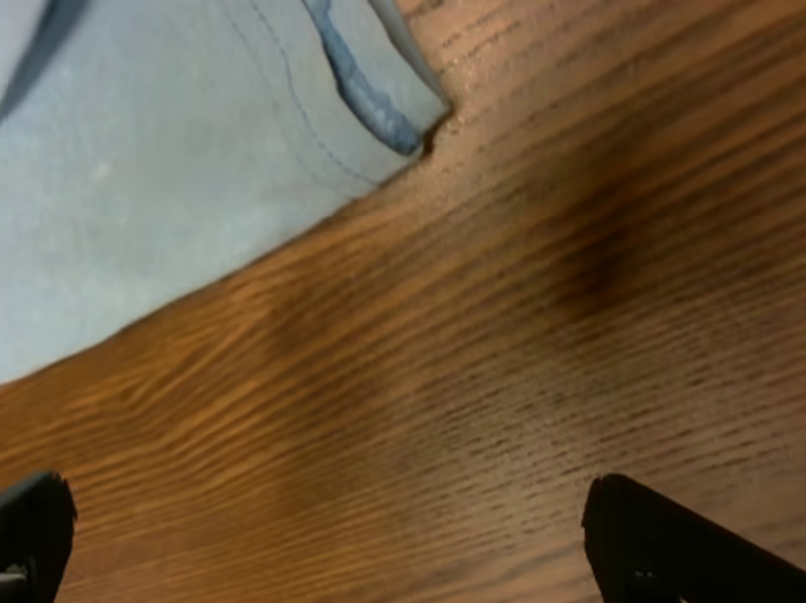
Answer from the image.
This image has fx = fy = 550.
Relative to the end effector, the grey-beige garment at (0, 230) falls on the left.
To face the grey-beige garment head-on, the arm should shift in its camera frame up.
The remaining forward travel before the fingers are even with the grey-beige garment is 96 mm.
